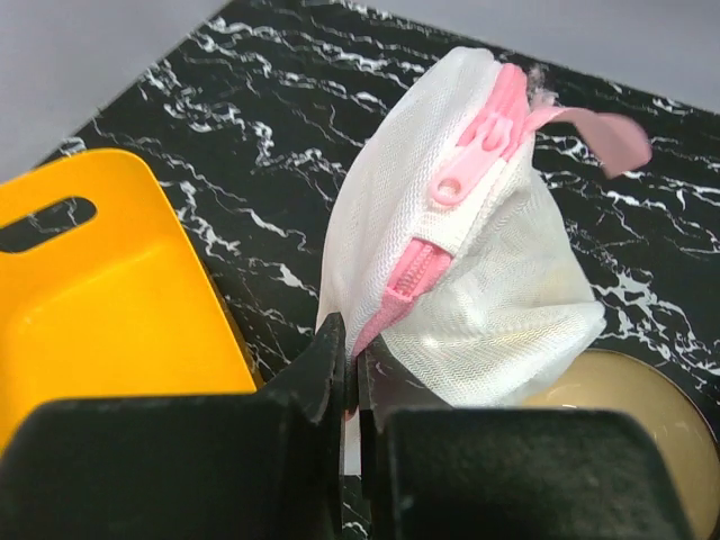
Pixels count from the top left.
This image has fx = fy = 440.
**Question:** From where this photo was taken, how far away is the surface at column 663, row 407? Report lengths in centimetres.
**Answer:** 27.7 centimetres or so.

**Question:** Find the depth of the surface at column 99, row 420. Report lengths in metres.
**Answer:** Approximately 0.033 metres.

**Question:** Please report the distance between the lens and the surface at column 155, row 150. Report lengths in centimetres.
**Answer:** Depth: 49.6 centimetres.

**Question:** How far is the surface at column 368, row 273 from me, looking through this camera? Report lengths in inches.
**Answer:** Around 4.2 inches.

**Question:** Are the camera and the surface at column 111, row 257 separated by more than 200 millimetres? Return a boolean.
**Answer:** true

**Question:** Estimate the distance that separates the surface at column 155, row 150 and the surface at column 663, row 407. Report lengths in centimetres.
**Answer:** Around 53.1 centimetres, point to point.

